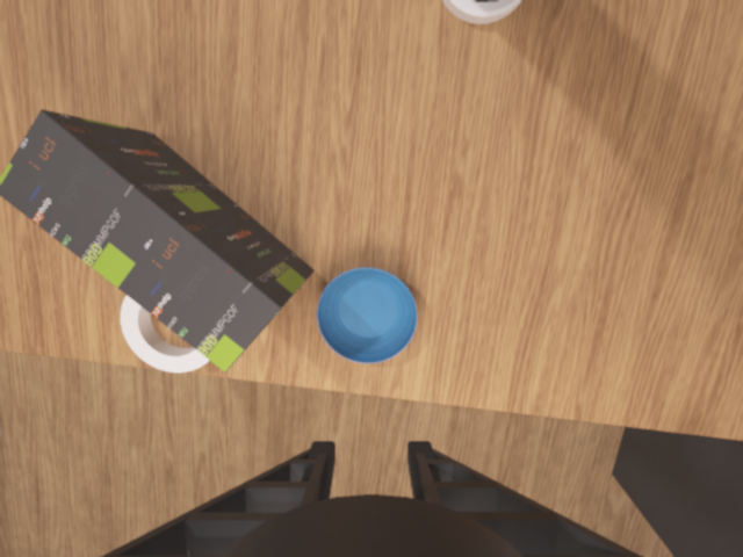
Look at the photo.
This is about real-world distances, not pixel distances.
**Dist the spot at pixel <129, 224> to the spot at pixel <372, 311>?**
24.8 cm.

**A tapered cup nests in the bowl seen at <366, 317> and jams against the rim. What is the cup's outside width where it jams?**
10.4 cm.

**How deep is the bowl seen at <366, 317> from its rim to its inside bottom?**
2.6 cm.

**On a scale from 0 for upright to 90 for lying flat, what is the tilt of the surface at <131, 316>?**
88 deg.

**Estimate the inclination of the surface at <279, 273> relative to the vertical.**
0 deg.

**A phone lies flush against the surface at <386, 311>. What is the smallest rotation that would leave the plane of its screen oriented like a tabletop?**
0 deg.

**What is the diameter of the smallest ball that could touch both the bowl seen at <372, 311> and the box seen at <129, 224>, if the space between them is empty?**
2.1 cm.

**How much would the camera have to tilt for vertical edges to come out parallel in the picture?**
76 deg.

